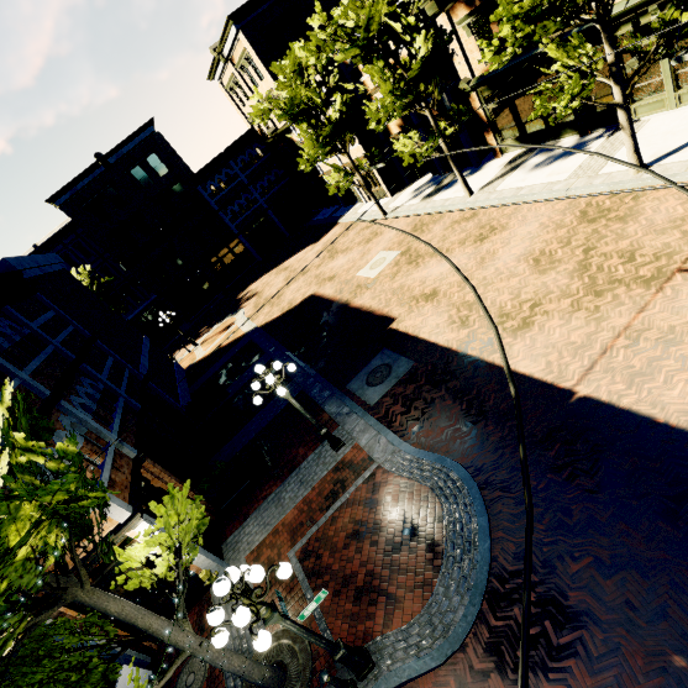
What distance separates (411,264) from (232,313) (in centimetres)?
1894

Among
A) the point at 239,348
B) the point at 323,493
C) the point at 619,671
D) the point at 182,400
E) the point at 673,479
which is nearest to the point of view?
the point at 619,671

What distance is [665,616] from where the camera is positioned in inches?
205

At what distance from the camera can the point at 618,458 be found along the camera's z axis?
23.3ft

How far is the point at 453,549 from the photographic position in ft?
25.0

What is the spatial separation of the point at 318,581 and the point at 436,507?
325 centimetres

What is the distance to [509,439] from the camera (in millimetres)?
8750

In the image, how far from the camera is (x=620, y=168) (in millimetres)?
13771

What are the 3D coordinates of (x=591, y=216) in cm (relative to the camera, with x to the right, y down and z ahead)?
(813, -414, 1302)

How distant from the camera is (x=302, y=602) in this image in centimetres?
873

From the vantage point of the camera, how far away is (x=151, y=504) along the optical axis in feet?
26.9

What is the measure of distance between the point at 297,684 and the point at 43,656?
4.38m

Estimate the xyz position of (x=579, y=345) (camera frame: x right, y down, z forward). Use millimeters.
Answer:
(5741, 53, 9483)

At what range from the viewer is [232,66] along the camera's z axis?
34.0 m

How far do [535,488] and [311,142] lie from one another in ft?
69.5

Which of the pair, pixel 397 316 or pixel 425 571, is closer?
pixel 425 571

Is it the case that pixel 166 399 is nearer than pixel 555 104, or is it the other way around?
pixel 555 104

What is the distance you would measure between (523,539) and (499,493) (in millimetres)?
1050

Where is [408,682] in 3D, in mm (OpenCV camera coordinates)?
(1093, 5763, 6408)

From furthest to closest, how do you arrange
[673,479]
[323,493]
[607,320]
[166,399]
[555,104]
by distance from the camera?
[166,399] > [555,104] > [323,493] > [607,320] > [673,479]

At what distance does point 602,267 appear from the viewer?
10982 mm

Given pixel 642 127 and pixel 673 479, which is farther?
pixel 642 127

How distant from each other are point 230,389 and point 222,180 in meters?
27.1
